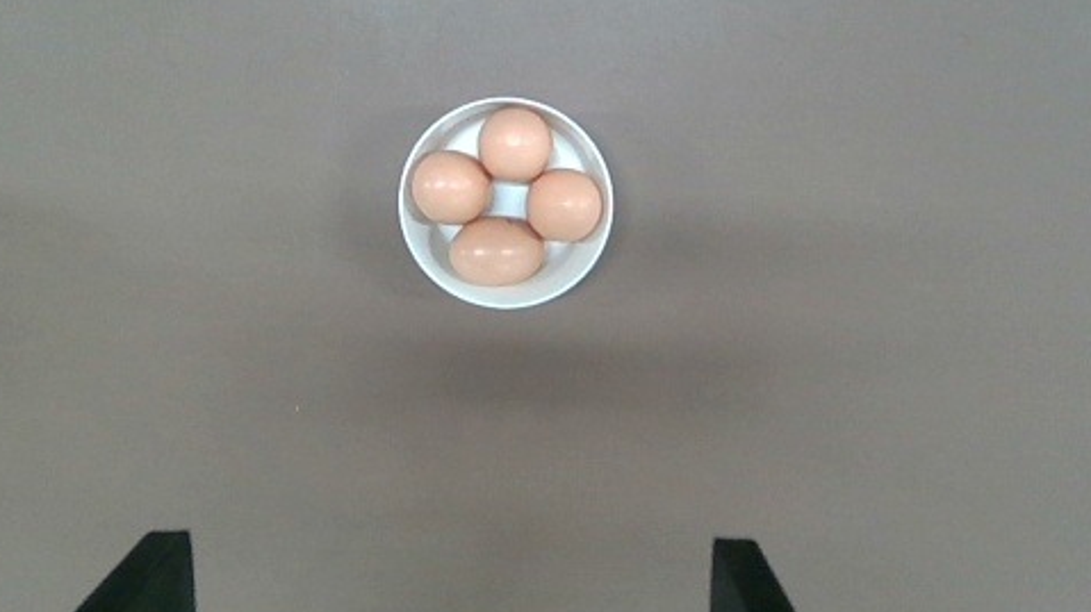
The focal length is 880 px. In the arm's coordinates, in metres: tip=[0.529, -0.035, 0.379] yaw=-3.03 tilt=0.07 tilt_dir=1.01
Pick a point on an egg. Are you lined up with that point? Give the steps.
Egg: pixel (495, 253)
Where the gripper would land: (519, 238)
Error right in the image ≈ -0.014 m
Error up in the image ≈ -0.007 m
Image right, in the arm's axes = (cos(yaw), sin(yaw)) = (cos(-3.03), sin(-3.03)) = (-0.994, -0.111)
Image up, in the arm's axes = (-sin(yaw), cos(yaw)) = (0.111, -0.994)
Move = error right × image right + error up × image up = -0.014 × (-0.994, -0.111) + (-0.007) × (0.111, -0.994) = (0.013, 0.009) m
Target = tip + move = (0.529, -0.035) + (0.013, 0.009) = (0.542, -0.026) m
Distance to move = √(0.013² + 0.009²) = 0.016 m
Lined up (within 0.02 m)? 0.016 < 0.02, so yes
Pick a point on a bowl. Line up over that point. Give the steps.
Bowl: pixel (454, 130)
Where the gripper would land: (519, 238)
Error right in the image ≈ -0.036 m
Error up in the image ≈ 0.060 m
Image right, in the arm's axes = (cos(yaw), sin(yaw)) = (cos(-3.03), sin(-3.03)) = (-0.994, -0.111)
Image up, in the arm's axes = (-sin(yaw), cos(yaw)) = (0.111, -0.994)
Move = error right × image right + error up × image up = -0.036 × (-0.994, -0.111) + 0.060 × (0.111, -0.994) = (0.042, -0.056) m
Target = tip + move = (0.529, -0.035) + (0.042, -0.056) = (0.571, -0.091) m
Distance to move = √(0.042² + (-0.056)²) = 0.070 m
Lined up before the move (within 0.02 m)? 0.070 ≥ 0.02, so no
